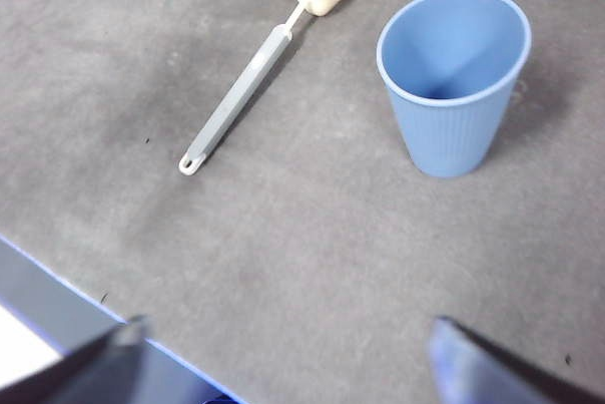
An arrow in the image starts at the blue ribbed cup near [451, 55] and ends at the grey handle near [277, 40]. Ignoring vertical movement, which way does it point, right or left? left
If the photo is flipped horizontally, on which side of the blue ribbed cup near [451, 55] would the grey handle near [277, 40] appear: left or right? right
